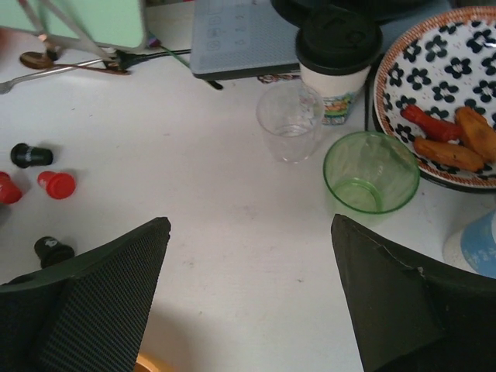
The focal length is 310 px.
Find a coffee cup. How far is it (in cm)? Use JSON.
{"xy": [338, 39], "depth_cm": 29.7}
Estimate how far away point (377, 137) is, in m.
0.29
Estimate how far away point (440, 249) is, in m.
0.32
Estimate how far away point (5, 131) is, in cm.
48.0
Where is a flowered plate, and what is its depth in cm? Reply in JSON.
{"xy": [438, 69], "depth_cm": 35.6}
